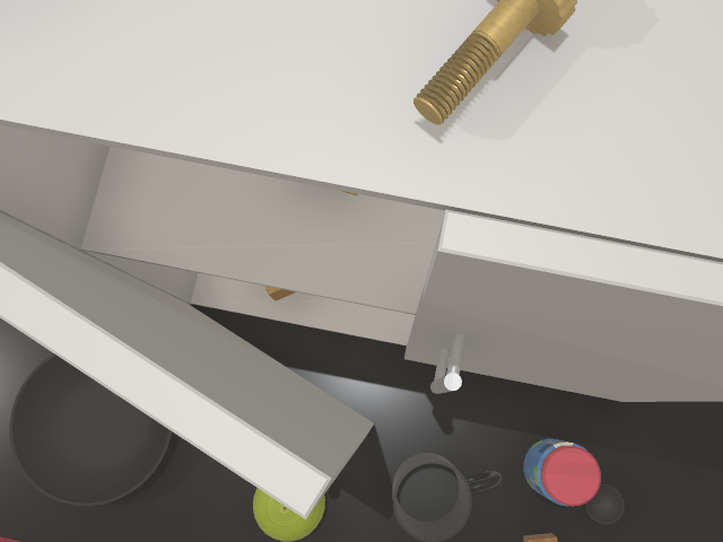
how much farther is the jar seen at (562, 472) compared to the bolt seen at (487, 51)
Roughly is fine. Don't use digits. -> forty-six centimetres
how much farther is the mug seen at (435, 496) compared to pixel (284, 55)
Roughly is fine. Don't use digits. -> fifty-three centimetres
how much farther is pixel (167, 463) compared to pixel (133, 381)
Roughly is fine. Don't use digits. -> fifty-seven centimetres
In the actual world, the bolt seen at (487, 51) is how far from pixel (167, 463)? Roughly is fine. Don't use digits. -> sixty-eight centimetres
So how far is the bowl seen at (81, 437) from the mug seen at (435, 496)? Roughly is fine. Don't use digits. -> thirty-eight centimetres
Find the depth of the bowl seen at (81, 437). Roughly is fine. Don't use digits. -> eighty centimetres
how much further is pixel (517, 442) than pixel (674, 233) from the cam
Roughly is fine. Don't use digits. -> fifty-five centimetres
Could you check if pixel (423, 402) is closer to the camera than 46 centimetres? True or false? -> false
